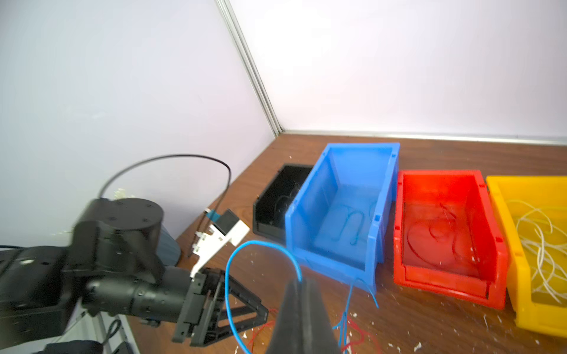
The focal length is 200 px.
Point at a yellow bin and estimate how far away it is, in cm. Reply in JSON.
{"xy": [518, 194], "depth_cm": 29.8}
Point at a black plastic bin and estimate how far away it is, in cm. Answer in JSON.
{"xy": [274, 201], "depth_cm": 52.1}
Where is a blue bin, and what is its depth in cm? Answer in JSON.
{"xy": [337, 214], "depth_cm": 45.9}
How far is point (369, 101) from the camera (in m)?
0.589
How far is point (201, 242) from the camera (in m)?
0.282
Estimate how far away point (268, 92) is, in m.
0.790
